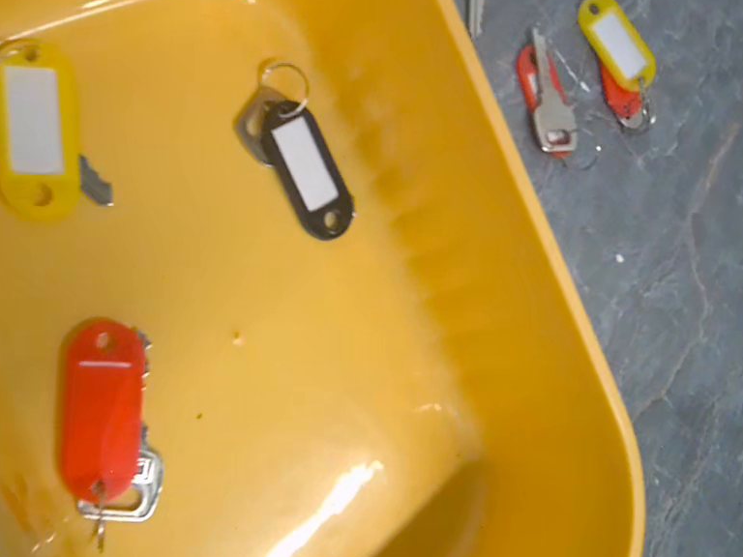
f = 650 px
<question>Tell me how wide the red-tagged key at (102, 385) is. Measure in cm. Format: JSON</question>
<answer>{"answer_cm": 2.2}</answer>
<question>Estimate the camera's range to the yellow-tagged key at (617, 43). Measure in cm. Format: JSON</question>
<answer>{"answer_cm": 31.1}</answer>
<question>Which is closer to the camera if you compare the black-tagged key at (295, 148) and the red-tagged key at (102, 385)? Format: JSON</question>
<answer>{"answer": "red-tagged key"}</answer>
